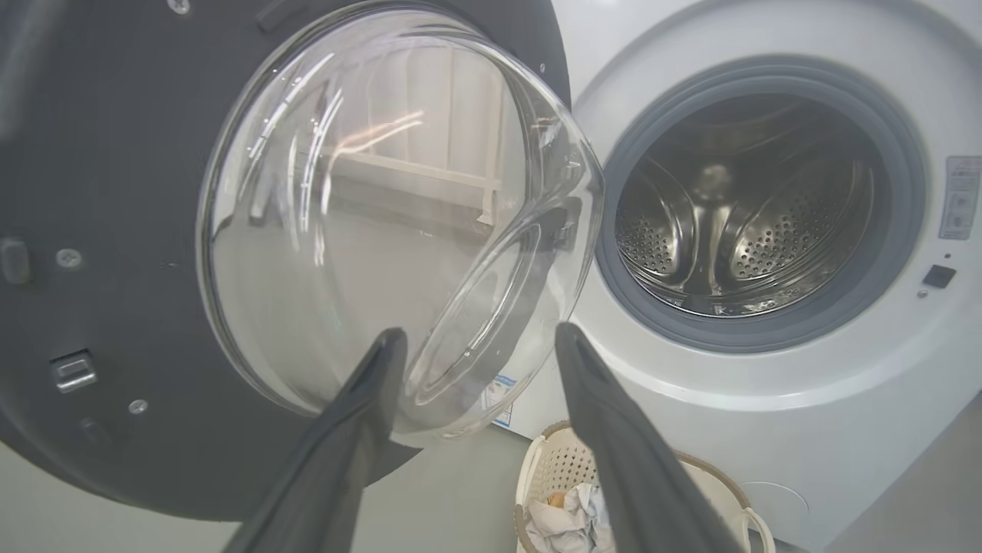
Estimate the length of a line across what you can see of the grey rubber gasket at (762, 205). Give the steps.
Actual size ≈ 32.7 cm
Opposite edges: (748, 352), (777, 57)
Apparent size = √((777 − 748)² + (352 − 57)²) = 296 px
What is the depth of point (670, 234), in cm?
73.2
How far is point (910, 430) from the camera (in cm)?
40.3
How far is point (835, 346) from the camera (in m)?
0.421
